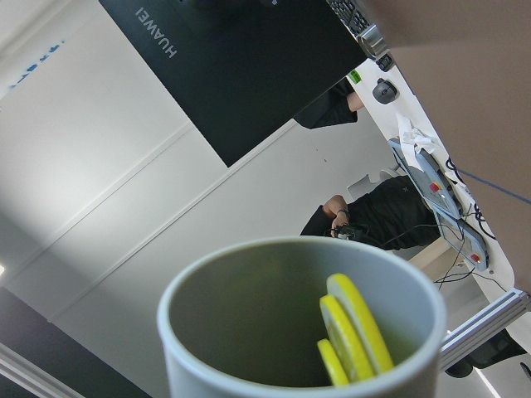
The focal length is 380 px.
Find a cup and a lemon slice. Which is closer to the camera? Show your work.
Cup: pixel (241, 319), depth: about 14.6 cm
Lemon slice: pixel (340, 286), depth: about 12.4 cm
Depths: 12.4 < 14.6
Answer: lemon slice
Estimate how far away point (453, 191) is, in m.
1.189
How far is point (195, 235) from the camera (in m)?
2.852
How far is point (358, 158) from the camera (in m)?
2.772
